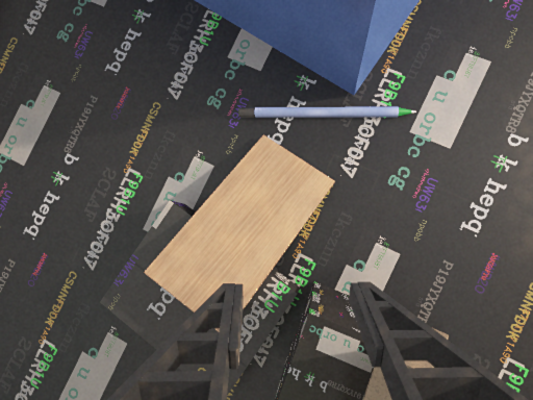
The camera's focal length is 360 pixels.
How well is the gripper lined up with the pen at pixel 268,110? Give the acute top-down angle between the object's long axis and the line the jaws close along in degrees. 3
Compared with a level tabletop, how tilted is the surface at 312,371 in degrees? 0
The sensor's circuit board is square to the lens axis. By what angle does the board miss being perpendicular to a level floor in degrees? 80
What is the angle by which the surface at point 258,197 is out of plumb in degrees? 69
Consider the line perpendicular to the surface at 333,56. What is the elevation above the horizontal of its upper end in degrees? 0
